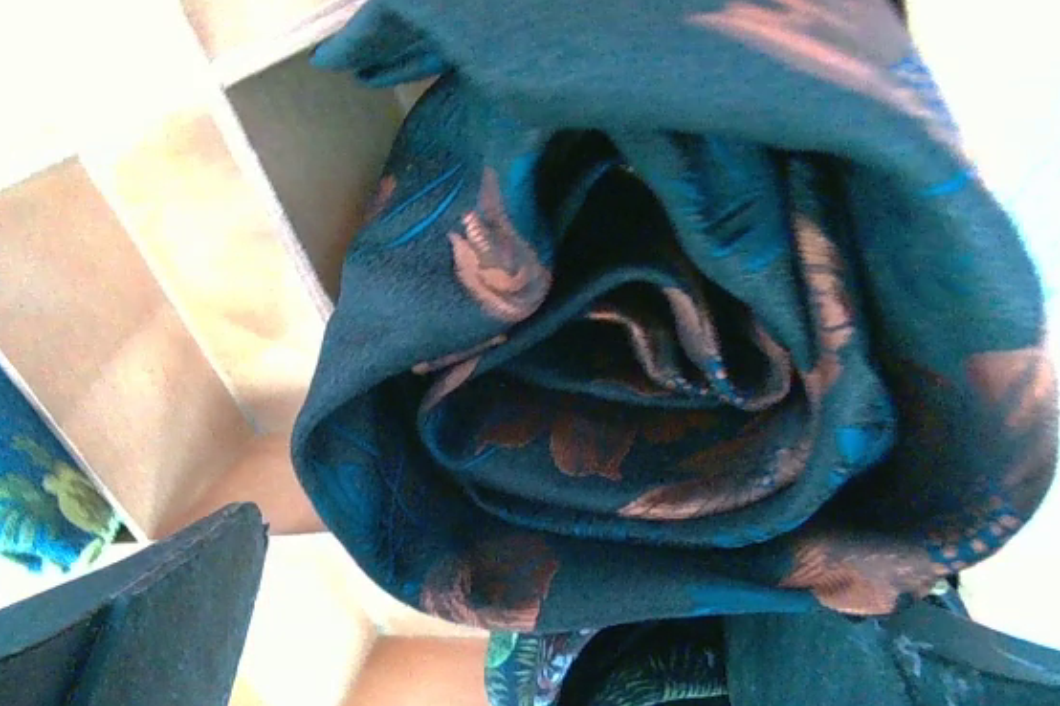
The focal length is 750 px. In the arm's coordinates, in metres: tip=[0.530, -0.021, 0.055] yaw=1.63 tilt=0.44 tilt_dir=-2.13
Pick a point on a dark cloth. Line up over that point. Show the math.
Dark cloth: at (735, 152)
Spot straight below the gripper: (537, 420)
Error right in the picture ~ 0.037 m
Error up in the picture ~ 0.078 m
Picture right, in the arm's axes = (cos(yaw), sin(yaw)) = (cos(1.63), sin(1.63)) = (-0.059, 0.998)
Picture up, in the arm's axes = (-sin(yaw), cos(yaw)) = (-0.998, -0.059)
Move = error right * picture right + error up * picture up = 0.037 * (-0.059, 0.998) + 0.078 * (-0.998, -0.059) = (-0.080, 0.032) m
Goal = tip + move = (0.530, -0.021) + (-0.080, 0.032) = (0.450, 0.011) m
Distance to move = sqrt((-0.080)**2 + 0.032**2) = 0.086 m
Already lined up (within 0.02 m)? 0.086 >= 0.02, so no
